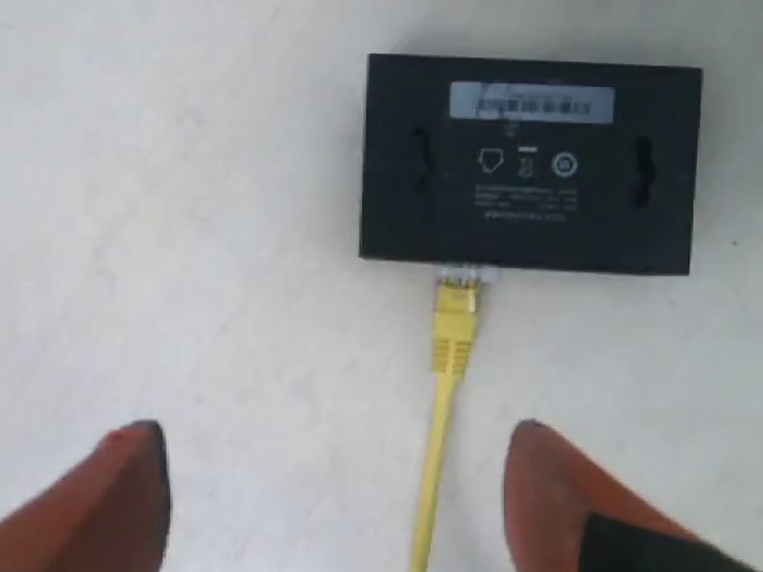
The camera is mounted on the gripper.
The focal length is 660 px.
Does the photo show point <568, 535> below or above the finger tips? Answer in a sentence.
Point <568, 535> appears below the finger tips in the photo.
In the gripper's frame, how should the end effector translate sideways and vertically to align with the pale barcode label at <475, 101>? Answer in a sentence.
To line the gripper up with the pale barcode label at <475, 101> in its own frame, it should move 0.033 meters to the right and 0.059 meters up.
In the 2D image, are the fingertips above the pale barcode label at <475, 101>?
No.
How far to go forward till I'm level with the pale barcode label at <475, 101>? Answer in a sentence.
The pale barcode label at <475, 101> lies ahead of the gripper tips, along the gripper axis, by 0.065 meters.
